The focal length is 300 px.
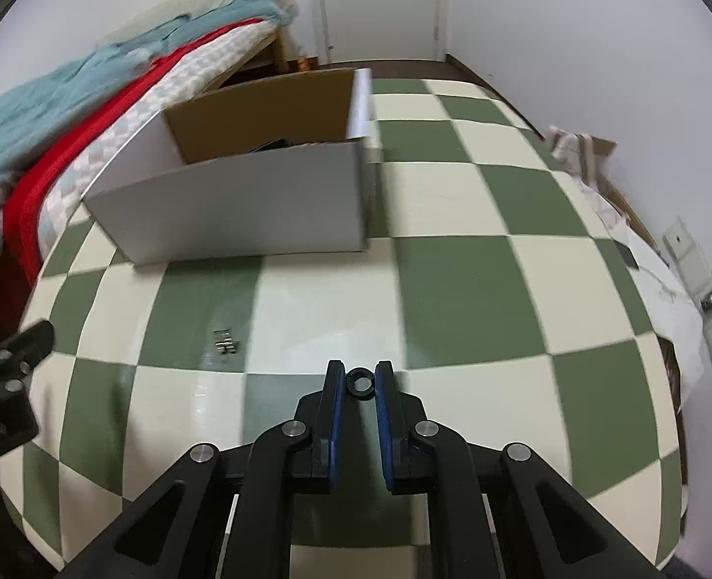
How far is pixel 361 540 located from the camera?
9.0 cm

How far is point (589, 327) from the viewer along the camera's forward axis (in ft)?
0.429

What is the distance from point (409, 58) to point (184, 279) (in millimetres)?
2330

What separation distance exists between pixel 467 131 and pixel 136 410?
33.3 cm

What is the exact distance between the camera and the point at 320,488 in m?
0.060

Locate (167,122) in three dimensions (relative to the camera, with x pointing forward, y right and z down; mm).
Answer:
(192, -163, -145)

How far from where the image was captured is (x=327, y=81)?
7.08 inches

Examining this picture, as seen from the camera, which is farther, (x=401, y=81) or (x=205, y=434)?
(x=401, y=81)

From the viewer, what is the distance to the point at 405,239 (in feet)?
0.560

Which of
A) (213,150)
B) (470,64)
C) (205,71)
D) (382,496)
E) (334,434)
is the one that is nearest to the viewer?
(334,434)

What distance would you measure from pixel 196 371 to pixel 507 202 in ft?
0.722

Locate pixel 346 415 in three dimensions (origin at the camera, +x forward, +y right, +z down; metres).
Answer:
(0.121, -0.004, 0.054)

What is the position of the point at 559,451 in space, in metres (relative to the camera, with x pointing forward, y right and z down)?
(0.100, 0.093, 0.074)

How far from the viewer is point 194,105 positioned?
0.606ft

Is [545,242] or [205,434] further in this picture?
[545,242]

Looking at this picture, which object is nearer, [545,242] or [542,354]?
[542,354]

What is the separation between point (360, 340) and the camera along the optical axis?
0.456 ft

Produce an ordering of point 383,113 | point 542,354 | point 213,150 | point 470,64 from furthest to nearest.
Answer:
point 470,64 → point 383,113 → point 213,150 → point 542,354

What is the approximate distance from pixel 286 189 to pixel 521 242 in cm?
14.0

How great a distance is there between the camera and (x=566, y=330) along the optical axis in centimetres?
13.2

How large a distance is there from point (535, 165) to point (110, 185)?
0.331 meters

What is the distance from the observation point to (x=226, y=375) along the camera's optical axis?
0.133 m

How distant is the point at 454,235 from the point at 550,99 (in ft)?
3.737
